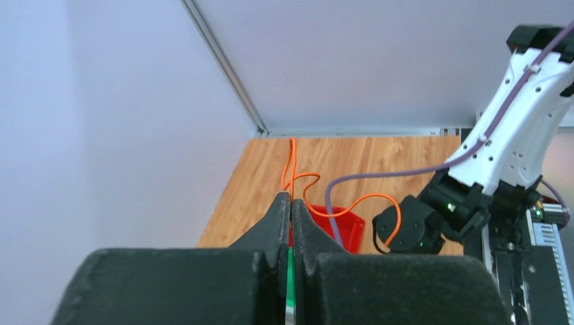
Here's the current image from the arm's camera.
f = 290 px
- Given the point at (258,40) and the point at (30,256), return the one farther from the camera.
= point at (258,40)
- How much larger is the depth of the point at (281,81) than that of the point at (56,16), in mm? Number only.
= 413
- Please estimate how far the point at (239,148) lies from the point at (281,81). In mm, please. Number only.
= 285
